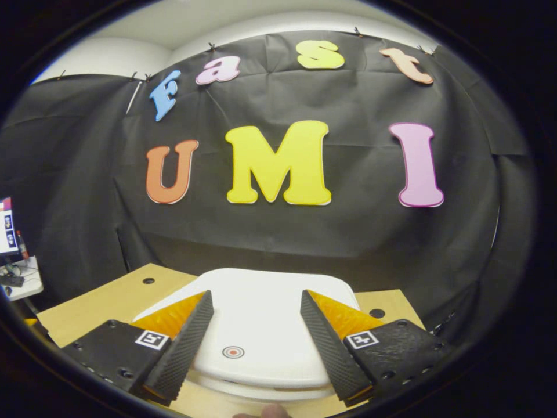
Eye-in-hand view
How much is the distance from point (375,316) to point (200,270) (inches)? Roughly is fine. 27
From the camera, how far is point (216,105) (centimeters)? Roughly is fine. 59
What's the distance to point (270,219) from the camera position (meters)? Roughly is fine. 0.59
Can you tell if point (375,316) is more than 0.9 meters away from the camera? no
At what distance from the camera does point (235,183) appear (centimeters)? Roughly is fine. 60
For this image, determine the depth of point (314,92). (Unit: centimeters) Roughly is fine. 50
